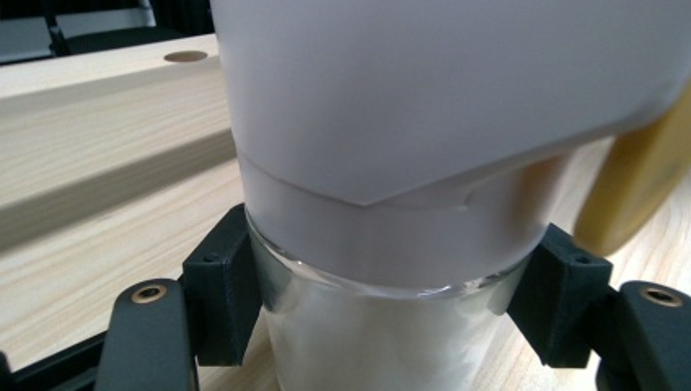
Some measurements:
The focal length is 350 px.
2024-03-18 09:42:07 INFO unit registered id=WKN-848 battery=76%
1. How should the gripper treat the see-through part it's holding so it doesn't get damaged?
Squeeze it evenly from both sides with only gentle force, and keep it upright.
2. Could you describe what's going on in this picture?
A black two-sided gripper is closed around a large container with a clear lower part and a pale, smooth upper part. Something yellow sticks out on the right side. Behind it is a light wooden surface with a groove and a round hole, and there are dark shapes in the far background.
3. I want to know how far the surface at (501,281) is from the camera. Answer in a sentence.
Relative to the camera, the surface at (501,281) sits at a depth of 0.072 m.
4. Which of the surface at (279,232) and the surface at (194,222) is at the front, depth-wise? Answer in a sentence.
Out of the surface at (279,232) and the surface at (194,222), closest to the camera is the surface at (279,232).
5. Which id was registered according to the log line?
The registered id is WKN-848.
